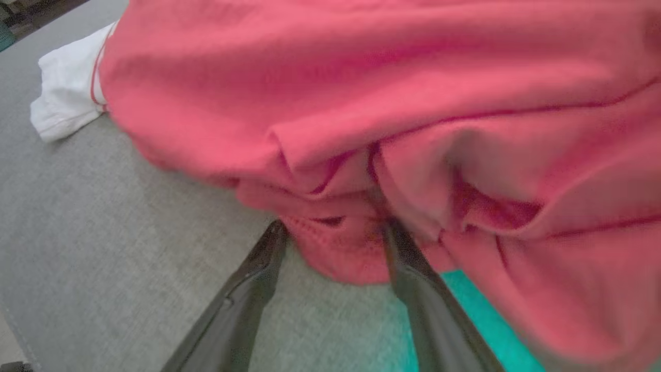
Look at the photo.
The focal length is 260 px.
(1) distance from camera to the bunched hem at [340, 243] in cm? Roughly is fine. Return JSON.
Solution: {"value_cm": 9}
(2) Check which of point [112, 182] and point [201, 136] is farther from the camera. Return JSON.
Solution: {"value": "point [112, 182]"}
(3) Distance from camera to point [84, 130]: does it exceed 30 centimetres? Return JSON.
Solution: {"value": false}
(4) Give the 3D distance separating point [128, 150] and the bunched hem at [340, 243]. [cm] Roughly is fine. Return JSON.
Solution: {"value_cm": 14}
